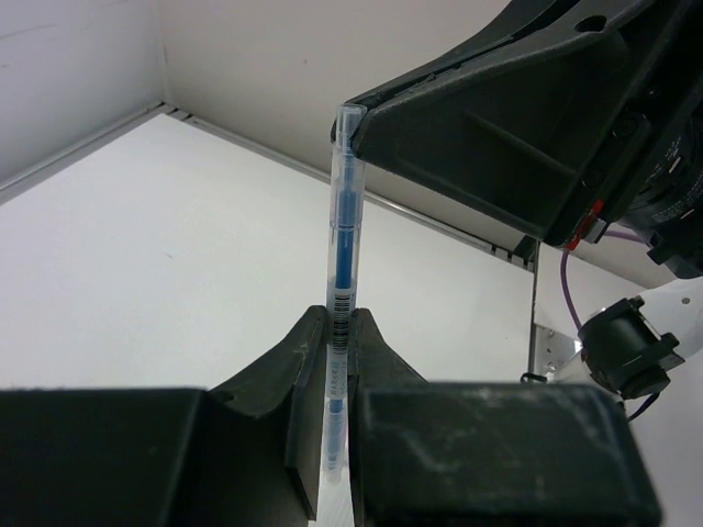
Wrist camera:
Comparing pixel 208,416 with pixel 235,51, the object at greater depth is pixel 235,51.
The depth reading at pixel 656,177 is eighteen centimetres.
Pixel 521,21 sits fourteen centimetres from the camera.
